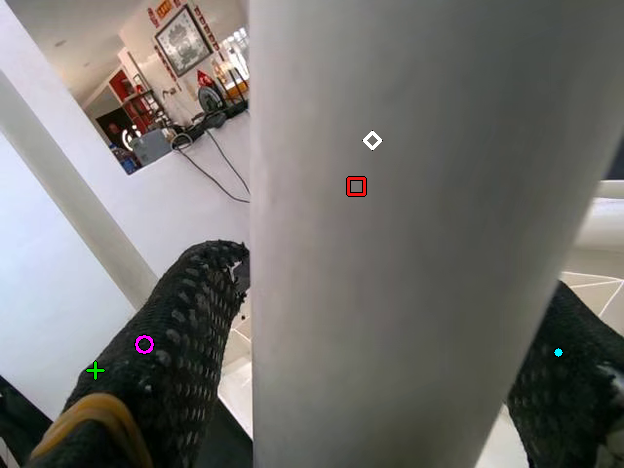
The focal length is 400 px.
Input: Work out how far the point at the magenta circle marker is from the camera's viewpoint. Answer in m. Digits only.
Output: 0.061
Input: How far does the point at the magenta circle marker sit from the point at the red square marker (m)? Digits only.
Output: 0.041
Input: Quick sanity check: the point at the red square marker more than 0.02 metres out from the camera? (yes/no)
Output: yes
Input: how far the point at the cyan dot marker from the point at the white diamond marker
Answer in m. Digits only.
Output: 0.049
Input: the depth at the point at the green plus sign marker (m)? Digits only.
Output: 0.059
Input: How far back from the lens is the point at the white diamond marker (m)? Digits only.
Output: 0.044
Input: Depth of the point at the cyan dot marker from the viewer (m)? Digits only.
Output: 0.063
